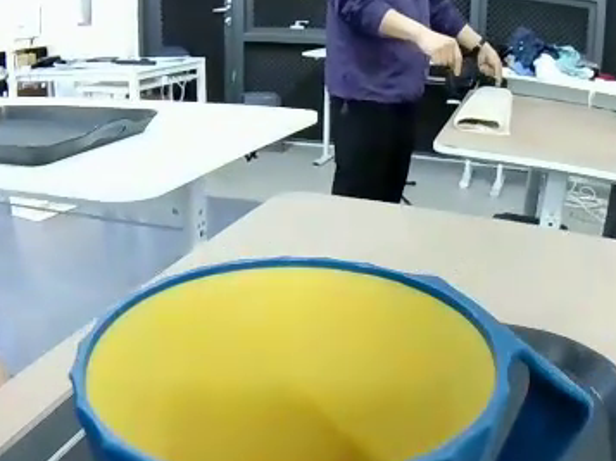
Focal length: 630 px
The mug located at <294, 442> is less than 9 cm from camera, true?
no
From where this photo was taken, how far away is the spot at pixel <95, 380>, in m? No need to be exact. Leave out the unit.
0.10
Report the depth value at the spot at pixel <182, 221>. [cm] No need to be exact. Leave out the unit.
97
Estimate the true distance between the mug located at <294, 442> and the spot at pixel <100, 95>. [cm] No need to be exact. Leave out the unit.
371
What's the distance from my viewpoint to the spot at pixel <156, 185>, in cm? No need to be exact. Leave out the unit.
71
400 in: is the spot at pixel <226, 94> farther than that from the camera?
no
